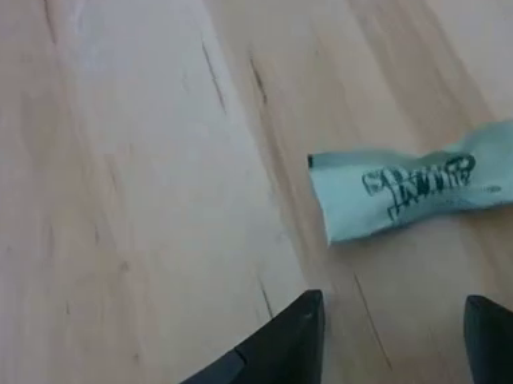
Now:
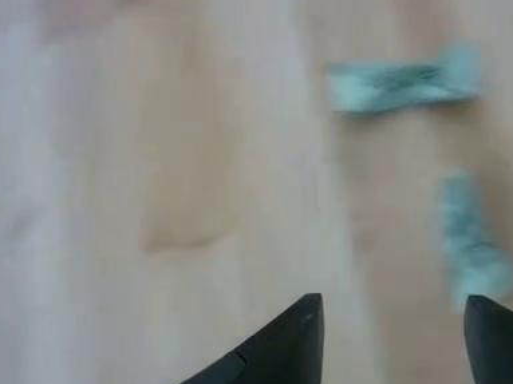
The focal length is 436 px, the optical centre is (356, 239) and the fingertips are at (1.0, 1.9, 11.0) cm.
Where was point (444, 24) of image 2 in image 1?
[459, 88]
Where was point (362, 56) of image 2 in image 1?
[347, 139]
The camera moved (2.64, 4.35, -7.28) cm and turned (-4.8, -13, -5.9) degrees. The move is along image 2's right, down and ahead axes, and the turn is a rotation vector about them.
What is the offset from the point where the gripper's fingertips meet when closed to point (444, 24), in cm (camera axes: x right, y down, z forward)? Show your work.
In image 1: (459, 88)
Lens distortion: small
Corrected for the turn = (459, 88) rotated by (4.8, 13, 5.9) degrees = (597, 48)
Parallax in x = 597 - 444 = 153 px
Pixels from centre = 597 - 356 = 241 px
Depth = (focal length * move right - pixels from centre * move ahead) / parallax = (436 * 2.64 - 241 * (-7.28)) / 153 = (1151.04 - (-1754.48)) / 153 = 2905.52 / 153 = 19.0 cm
Right of the camera = (x - centre x) * depth / focal length = (444 - 356) * 19.0 / 436 = 3.8 cm
Down from the camera = (y - centre y) * depth / focal length = (24 - 239) * 19.0 / 436 = -9.4 cm
From the fingertips = (right, down, depth) - fingertips = (3.8, -9.4, 19.0) - (1.0, 1.9, 11.0) = (2.8, -11.3, 8.0) cm
Between the fingers? no
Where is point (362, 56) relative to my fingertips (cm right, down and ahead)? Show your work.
In image 1: (347, 139)
Lens distortion: small
Corrected for the turn = (347, 139) rotated by (4.8, 13, 5.9) degrees = (461, 101)
Parallax in x = 461 - 362 = 99 px
Pixels from centre = 461 - 356 = 105 px
Depth = (focal length * move right - pixels from centre * move ahead) / parallax = (436 * 2.64 - 105 * (-7.28)) / 99 = (1151.04 - (-764.4)) / 99 = 1915.44 / 99 = 19.3 cm
Right of the camera = (x - centre x) * depth / focal length = (362 - 356) * 19.3 / 436 = 0.3 cm
Down from the camera = (y - centre y) * depth / focal length = (56 - 239) * 19.3 / 436 = -8.1 cm
From the fingertips = (right, down, depth) - fingertips = (0.3, -8.1, 19.3) - (1.0, 1.9, 11.0) = (-0.7, -10.0, 8.3) cm
Between the fingers? no
